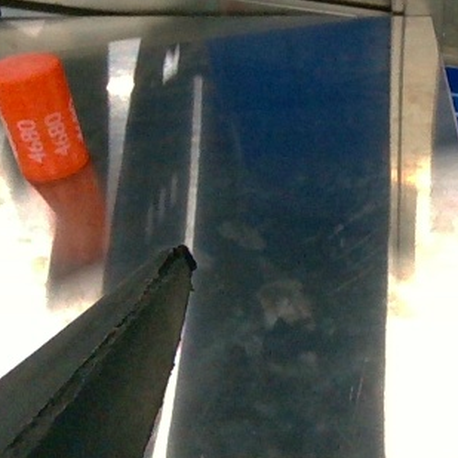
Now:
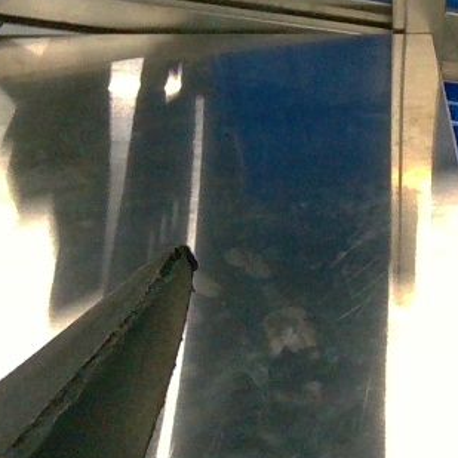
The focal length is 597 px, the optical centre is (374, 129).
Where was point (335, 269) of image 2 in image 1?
[333, 241]
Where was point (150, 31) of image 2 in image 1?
[146, 13]
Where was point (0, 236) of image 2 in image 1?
out of view
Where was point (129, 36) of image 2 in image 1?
[125, 18]
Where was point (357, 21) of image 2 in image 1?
[356, 4]
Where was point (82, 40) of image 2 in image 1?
[77, 22]
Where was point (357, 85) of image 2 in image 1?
[356, 65]
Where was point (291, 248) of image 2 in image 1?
[287, 221]
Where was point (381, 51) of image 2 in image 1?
[380, 32]
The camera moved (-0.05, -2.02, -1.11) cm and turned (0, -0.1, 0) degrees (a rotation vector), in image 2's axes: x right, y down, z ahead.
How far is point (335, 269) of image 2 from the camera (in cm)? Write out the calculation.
Same point in image 1: (333, 241)
Lens distortion: small
Without the rotation = (333, 241) rotated by (0, 0.1, 0) degrees = (334, 241)
Shift in y = 241 − 269 = -28 px
Pixels from centre = 241 − 129 = 112 px
Depth = (focal length × move down − pixels from centre × move ahead) ÷ shift = (597 × (-2.02) − 112 × (-1.11)) ÷ (-28) = (-1205.94 − (-124.32)) ÷ (-28) = -1081.62 ÷ (-28) = 38.6 cm
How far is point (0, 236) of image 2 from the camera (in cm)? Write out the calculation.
Same point in image 1: out of view, so can't triangulate
Depth ≈ 41.7 cm
